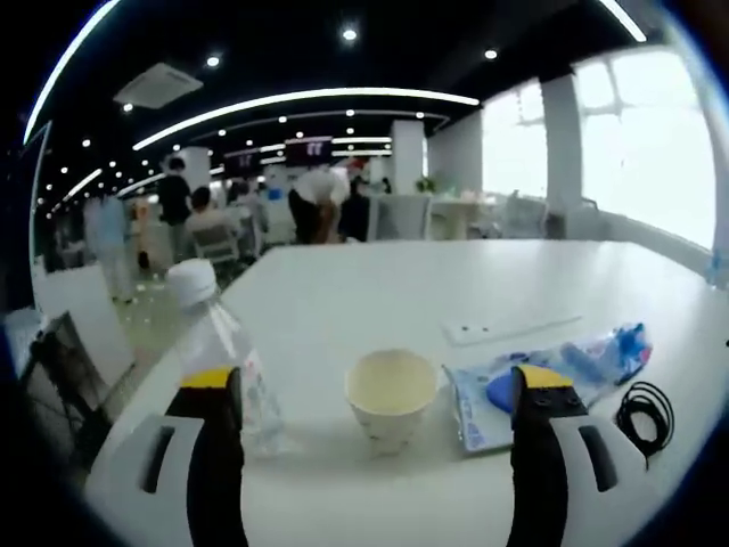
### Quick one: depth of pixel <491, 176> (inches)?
Roughly 146.3 in.

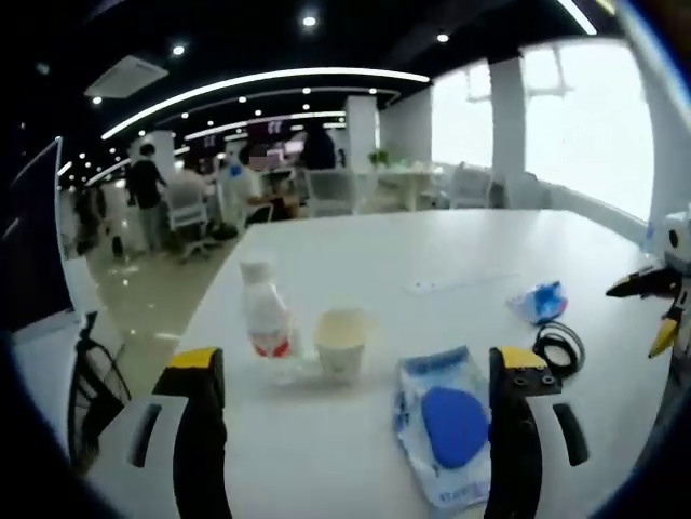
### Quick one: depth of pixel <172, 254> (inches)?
Roughly 99.9 in.

